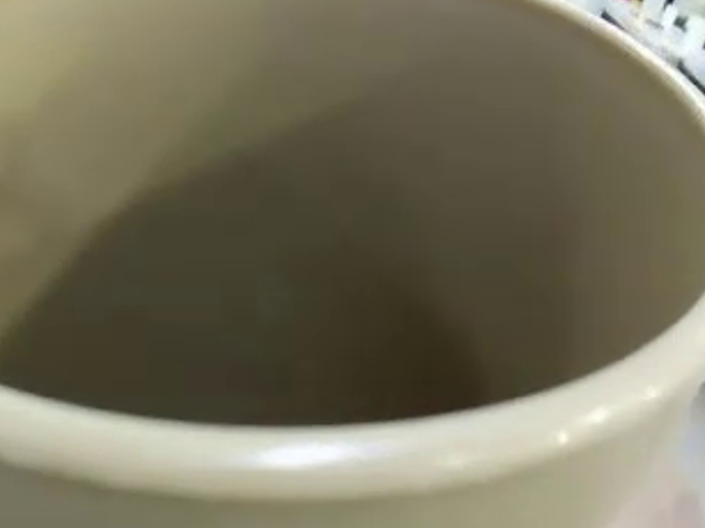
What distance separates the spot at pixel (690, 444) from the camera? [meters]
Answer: 2.012 metres.
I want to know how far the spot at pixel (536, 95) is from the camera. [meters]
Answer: 0.099 metres.
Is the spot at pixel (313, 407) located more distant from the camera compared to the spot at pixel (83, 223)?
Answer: Yes.
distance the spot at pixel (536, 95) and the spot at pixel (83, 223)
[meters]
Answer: 0.063 metres.
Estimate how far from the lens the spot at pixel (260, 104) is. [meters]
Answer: 0.114 metres.
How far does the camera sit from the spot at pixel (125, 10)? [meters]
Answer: 0.101 metres.
